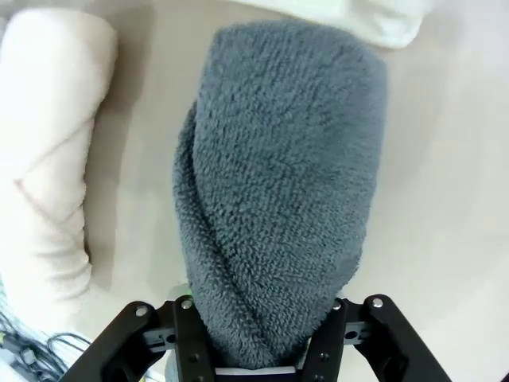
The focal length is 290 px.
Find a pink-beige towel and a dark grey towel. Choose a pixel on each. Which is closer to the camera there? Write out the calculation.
Pink-beige towel: at (52, 158), depth ≈ 12.9 cm
Dark grey towel: at (278, 184), depth ≈ 9.3 cm
Comparison: 9.3 < 12.9
Closer to the camera: dark grey towel
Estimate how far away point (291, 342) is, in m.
0.09
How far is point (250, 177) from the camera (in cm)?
9.3
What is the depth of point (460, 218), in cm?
16.4
